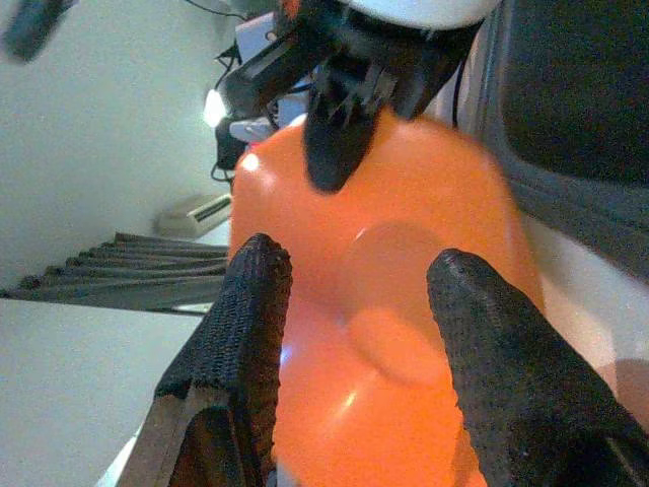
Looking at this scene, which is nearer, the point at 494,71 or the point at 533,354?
the point at 533,354

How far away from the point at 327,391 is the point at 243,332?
0.750ft

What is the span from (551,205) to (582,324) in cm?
8.3

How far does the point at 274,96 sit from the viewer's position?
140 mm

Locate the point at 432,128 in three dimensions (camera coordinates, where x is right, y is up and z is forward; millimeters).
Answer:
(45, 54, 175)

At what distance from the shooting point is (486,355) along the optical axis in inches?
2.81

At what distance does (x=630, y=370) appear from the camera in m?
0.181

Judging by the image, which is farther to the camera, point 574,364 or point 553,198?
point 553,198

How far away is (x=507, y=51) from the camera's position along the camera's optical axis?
39.9cm

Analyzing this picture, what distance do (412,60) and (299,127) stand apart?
9.2 centimetres

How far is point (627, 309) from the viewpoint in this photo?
0.185 meters

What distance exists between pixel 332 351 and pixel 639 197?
19.7cm

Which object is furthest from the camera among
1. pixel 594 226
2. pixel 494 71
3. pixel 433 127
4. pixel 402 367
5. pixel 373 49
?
pixel 494 71

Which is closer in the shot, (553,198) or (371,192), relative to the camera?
(371,192)

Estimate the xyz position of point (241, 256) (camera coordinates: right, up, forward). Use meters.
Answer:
(-0.019, -0.001, 0.090)

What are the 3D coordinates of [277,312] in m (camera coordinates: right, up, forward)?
(-0.010, -0.012, 0.081)

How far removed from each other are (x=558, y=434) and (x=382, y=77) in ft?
0.440

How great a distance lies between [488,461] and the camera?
0.070 metres

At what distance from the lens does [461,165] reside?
0.569ft

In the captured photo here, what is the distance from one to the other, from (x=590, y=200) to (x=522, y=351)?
19.4 cm

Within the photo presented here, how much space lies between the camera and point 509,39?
0.397 meters

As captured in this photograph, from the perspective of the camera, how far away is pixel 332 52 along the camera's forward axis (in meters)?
0.148

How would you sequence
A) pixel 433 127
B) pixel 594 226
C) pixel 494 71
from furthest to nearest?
pixel 494 71 > pixel 594 226 > pixel 433 127
